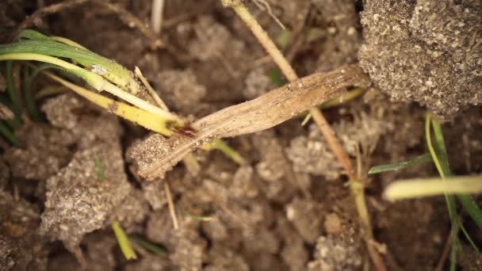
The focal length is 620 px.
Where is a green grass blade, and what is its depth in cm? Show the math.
Pixel: (445, 173)
Opposite edges: (428, 114), (477, 250)
Size in pixels = sqrt((477 - 428)^2 + (250 - 114)^2) = 145 px
Real size ≈ 2.5 cm
Distance = focal length * real size / size in pixels = 620 * 2.5 / 145 = 10.7 cm
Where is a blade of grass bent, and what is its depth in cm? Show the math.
Pixel: (447, 197)
Opposite edges: (426, 115), (455, 264)
Size in pixels = sqrt((455 - 426)^2 + (264 - 115)^2) = 152 px
Real size ≈ 2.6 cm
Distance = focal length * real size / size in pixels = 620 * 2.6 / 152 = 10.6 cm
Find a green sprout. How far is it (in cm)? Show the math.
Pixel: (401, 164)
Opposite edges: (368, 172), (431, 158)
Size in pixels = sqrt((431 - 368)^2 + (172 - 158)^2) = 65 px
Real size ≈ 1.1 cm
Distance = focal length * real size / size in pixels = 620 * 1.1 / 65 = 10.5 cm
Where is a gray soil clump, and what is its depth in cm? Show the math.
Pixel: (82, 176)
Opposite edges: (78, 257), (83, 101)
Size in pixels = sqrt((83 - 78)^2 + (257 - 101)^2) = 156 px
Real size ≈ 2.9 cm
Distance = focal length * real size / size in pixels = 620 * 2.9 / 156 = 11.5 cm
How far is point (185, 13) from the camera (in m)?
0.13
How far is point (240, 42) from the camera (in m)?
0.13
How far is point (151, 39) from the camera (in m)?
0.12
